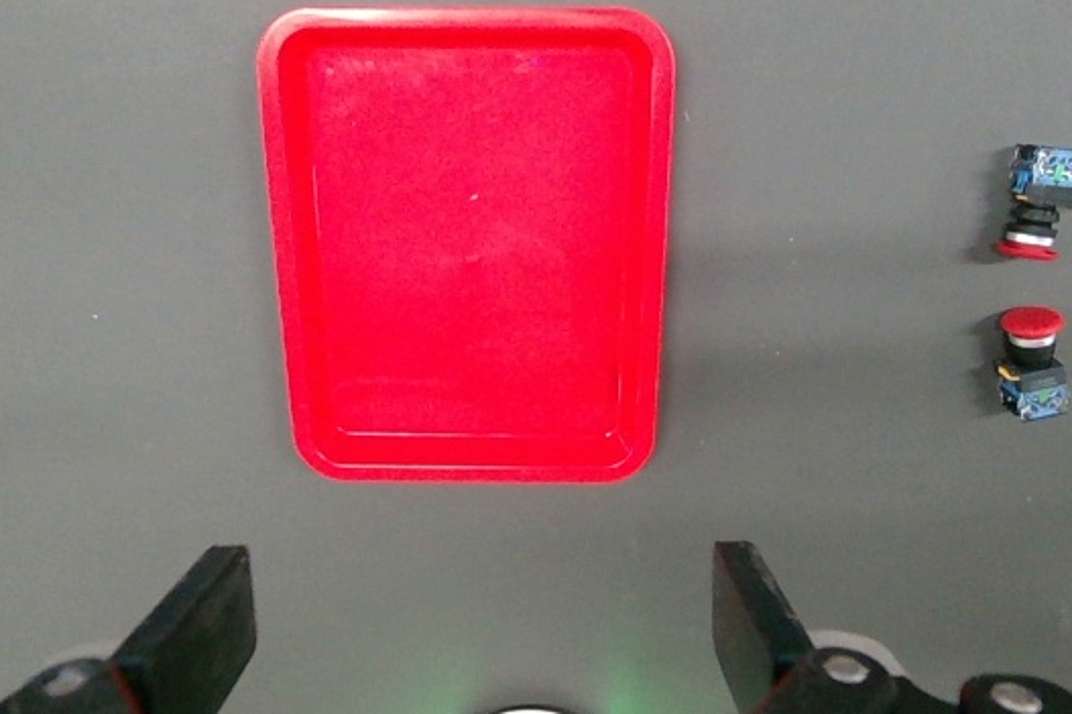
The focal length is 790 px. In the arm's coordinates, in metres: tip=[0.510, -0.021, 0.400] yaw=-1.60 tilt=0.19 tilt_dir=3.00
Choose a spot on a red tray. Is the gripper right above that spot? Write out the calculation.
Red tray: pixel (466, 23)
Spot straight below the gripper: (532, 227)
Offset right in the picture ≈ -0.039 m
Offset up in the picture ≈ 0.136 m
Picture right, in the arm's axes = (cos(yaw), sin(yaw)) = (cos(-1.60), sin(-1.60)) = (-0.029, -1.000)
Picture up, in the arm's axes = (-sin(yaw), cos(yaw)) = (1.000, -0.029)
Move = offset right × picture right + offset up × picture up = -0.039 × (-0.029, -1.000) + 0.136 × (1.000, -0.029) = (0.137, 0.035) m
Target = tip + move = (0.510, -0.021) + (0.137, 0.035) = (0.647, 0.014) m
Distance to move = √(0.137² + 0.035²) = 0.141 m
Lined up (within 0.02 m)? 0.141 ≥ 0.02, so no
